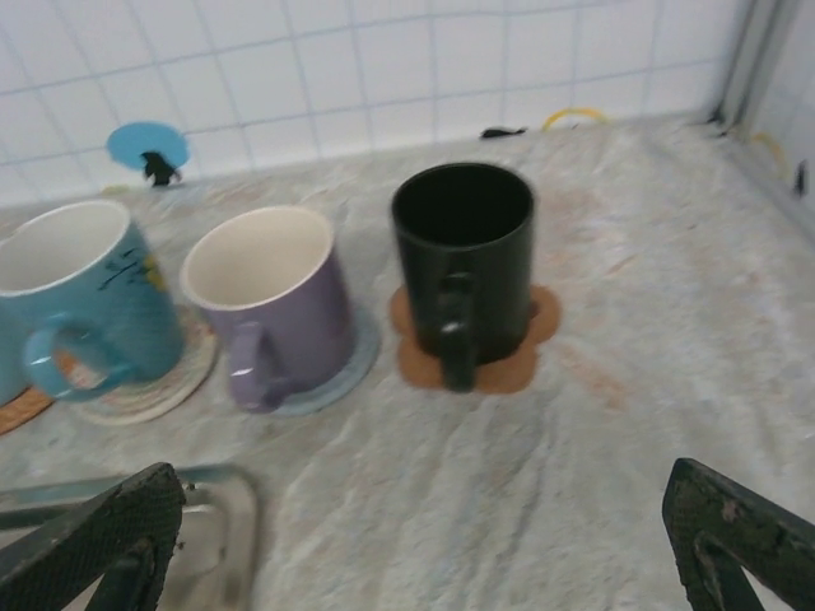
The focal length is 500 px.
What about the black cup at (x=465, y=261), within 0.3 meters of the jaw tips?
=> yes
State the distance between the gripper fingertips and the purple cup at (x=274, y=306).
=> Close to 0.177 meters.
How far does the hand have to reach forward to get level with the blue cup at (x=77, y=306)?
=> Roughly 0.166 meters ahead of the tips.
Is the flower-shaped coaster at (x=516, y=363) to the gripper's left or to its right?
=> Right!
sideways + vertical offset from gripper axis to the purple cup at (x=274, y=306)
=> To line the gripper up with the purple cup at (x=274, y=306) in its own frame, it should move 0.074 meters to the left and 0.038 meters down.
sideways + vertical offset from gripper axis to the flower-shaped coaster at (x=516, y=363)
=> It's 0.060 meters to the right and 0.095 meters down in the gripper's frame.
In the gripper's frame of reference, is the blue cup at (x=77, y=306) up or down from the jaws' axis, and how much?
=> For the arm to point straight at the blue cup at (x=77, y=306), its up/down shift in gripper coordinates is 0.043 meters down.
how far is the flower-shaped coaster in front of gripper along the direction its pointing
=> Still 0.194 meters.
